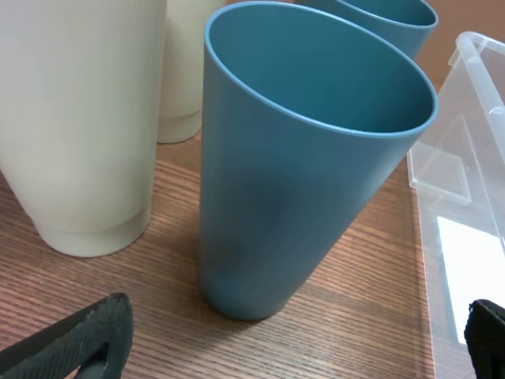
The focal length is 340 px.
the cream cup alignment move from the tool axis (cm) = left: 9, up: 4
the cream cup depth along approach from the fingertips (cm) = 6
